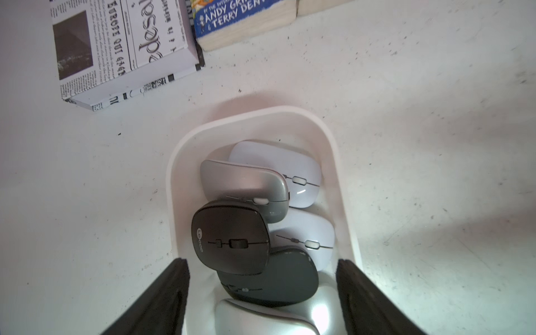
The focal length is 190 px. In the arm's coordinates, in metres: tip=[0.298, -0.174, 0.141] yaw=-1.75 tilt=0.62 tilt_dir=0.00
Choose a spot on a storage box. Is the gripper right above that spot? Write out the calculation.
Storage box: at (255, 114)
Going straight down, the gripper lands at: (281, 231)
Error right in the picture ~ -0.021 m
Error up in the picture ~ 0.105 m
Picture right, in the arm's axes = (cos(yaw), sin(yaw)) = (cos(-1.75), sin(-1.75)) = (-0.178, -0.984)
Picture up, in the arm's axes = (-sin(yaw), cos(yaw)) = (0.984, -0.178)
Move = error right * picture right + error up * picture up = -0.021 * (-0.178, -0.984) + 0.105 * (0.984, -0.178) = (0.107, 0.002) m
Target = tip + move = (0.298, -0.174) + (0.107, 0.002) = (0.405, -0.172) m
Distance to move = sqrt(0.107**2 + 0.002**2) = 0.107 m
Lined up (within 0.02 m)? 0.107 >= 0.02, so no
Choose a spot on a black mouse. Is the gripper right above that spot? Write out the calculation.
Black mouse: at (232, 236)
Going straight down, the gripper lands at: (281, 231)
Error right in the picture ~ -0.040 m
Error up in the picture ~ 0.003 m
Picture right, in the arm's axes = (cos(yaw), sin(yaw)) = (cos(-1.75), sin(-1.75)) = (-0.178, -0.984)
Picture up, in the arm's axes = (-sin(yaw), cos(yaw)) = (0.984, -0.178)
Move = error right * picture right + error up * picture up = -0.040 * (-0.178, -0.984) + 0.003 * (0.984, -0.178) = (0.010, 0.039) m
Target = tip + move = (0.298, -0.174) + (0.010, 0.039) = (0.308, -0.135) m
Distance to move = sqrt(0.010**2 + 0.039**2) = 0.040 m
Lined up (within 0.02 m)? 0.040 >= 0.02, so no
